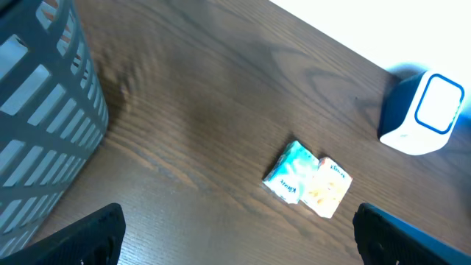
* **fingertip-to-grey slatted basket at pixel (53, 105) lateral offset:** Left: 0.142 m
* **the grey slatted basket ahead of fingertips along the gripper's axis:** 0.104 m
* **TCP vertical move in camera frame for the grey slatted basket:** Up
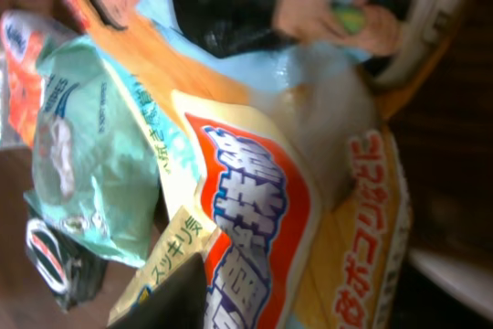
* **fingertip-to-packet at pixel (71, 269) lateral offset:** Left: 0.143 m
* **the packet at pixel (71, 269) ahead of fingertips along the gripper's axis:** 0.078 m
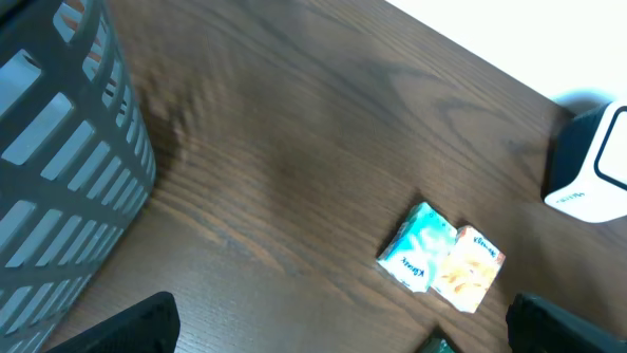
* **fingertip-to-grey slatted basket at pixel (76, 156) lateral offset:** Left: 0.144 m
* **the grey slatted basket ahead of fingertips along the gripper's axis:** 0.104 m
